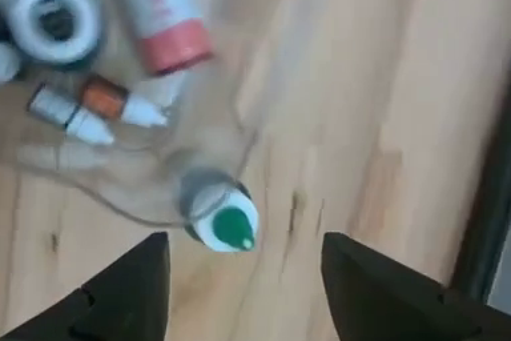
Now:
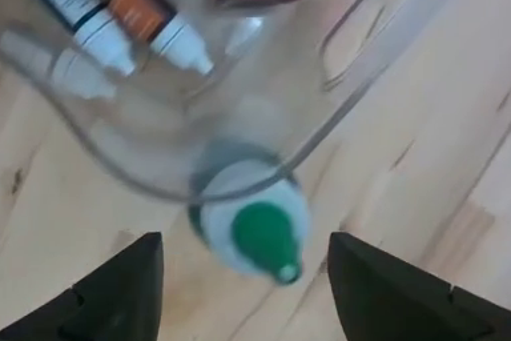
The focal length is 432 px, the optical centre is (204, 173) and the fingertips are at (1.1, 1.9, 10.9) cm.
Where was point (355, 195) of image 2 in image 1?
[297, 173]
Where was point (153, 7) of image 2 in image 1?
[114, 94]
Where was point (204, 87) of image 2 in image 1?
[165, 134]
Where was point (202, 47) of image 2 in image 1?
[155, 108]
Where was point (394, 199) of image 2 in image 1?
[325, 165]
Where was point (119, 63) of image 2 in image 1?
[102, 138]
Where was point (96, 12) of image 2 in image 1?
[77, 111]
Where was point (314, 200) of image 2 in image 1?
[269, 187]
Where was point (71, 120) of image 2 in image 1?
[80, 187]
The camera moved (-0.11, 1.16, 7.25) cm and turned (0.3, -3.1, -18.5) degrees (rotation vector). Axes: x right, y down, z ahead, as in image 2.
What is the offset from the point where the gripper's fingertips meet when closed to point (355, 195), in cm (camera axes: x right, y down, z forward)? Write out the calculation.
In image 1: (297, 173)
Lens distortion: small
Corrected for the turn = (297, 173) rotated by (-0.3, 3.1, 18.5) degrees = (316, 209)
Shift in x = 316 - 355 = -39 px
Pixels from centre = 316 - 204 = 112 px
Depth = (focal length * move right - pixels from centre * move ahead) / shift = (432 * (-0.11) - 112 * 7.25) / (-39) = (-47.52 - 812) / (-39) = -859.52 / (-39) = 22.0 cm
Right of the camera = (x - centre x) * depth / focal length = (355 - 204) * 22.0 / 432 = 7.7 cm
Down from the camera = (y - centre y) * depth / focal length = (195 - 173) * 22.0 / 432 = 1.1 cm
Offset = (right, down, depth) - fingertips = (7.7, 1.1, 22.0) - (1.1, 1.9, 10.9) = (6.6, -0.8, 11.1) cm
Between the fingers? no
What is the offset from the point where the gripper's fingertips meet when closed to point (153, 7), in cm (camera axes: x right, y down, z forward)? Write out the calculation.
In image 1: (114, 94)
Lens distortion: small
Corrected for the turn = (114, 94) rotated by (-0.3, 3.1, 18.5) degrees = (167, 76)
Shift in y = 76 - 7 = 69 px
Pixels from centre = 76 - 173 = -97 px
Depth = (focal length * move down - pixels from centre * move ahead) / shift = (432 * 1.16 - (-97) * 7.25) / 69 = (501.12 - (-703.25)) / 69 = 1204.37 / 69 = 17.5 cm
Right of the camera = (x - centre x) * depth / focal length = (153 - 204) * 17.5 / 432 = -2.1 cm
Down from the camera = (y - centre y) * depth / focal length = (7 - 173) * 17.5 / 432 = -6.7 cm
Offset = (right, down, depth) - fingertips = (-2.1, -6.7, 17.5) - (1.1, 1.9, 10.9) = (-3.2, -8.6, 6.6) cm
Between the fingers? no
